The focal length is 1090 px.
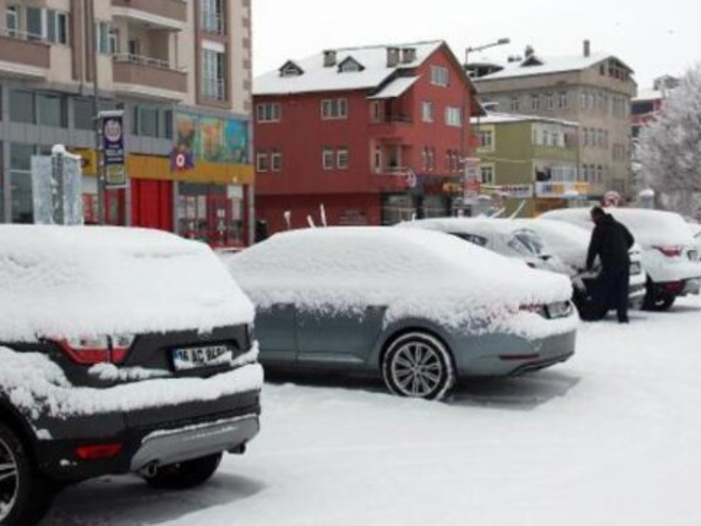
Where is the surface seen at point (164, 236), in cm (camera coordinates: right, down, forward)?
(-117, -17, 689)

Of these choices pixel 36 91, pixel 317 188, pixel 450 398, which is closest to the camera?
pixel 450 398

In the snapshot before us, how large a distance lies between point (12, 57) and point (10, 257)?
94.4 ft

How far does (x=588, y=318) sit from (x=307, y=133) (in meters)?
51.5

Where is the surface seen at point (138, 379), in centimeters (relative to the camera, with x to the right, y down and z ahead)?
(-114, 62, 591)

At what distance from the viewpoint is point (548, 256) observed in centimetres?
1455

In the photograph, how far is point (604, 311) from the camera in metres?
15.8

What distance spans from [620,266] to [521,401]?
5.91m

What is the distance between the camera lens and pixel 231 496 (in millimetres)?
6728

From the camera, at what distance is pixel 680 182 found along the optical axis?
6659cm

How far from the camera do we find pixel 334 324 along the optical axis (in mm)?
9956

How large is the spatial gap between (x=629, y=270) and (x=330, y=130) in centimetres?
5086

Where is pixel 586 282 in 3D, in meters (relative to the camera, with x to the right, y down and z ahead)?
(3.42, 0.28, 15.80)

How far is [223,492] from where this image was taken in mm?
6840

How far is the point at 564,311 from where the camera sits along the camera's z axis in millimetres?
10024

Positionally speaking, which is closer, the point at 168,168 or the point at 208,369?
the point at 208,369

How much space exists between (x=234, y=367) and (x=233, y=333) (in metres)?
0.21

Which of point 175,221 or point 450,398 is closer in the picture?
point 450,398

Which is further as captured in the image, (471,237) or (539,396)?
(471,237)

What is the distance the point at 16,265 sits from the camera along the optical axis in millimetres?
6228

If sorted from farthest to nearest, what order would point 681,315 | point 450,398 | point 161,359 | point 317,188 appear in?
point 317,188
point 681,315
point 450,398
point 161,359

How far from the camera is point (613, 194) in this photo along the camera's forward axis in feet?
80.4

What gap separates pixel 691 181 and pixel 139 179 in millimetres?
37986
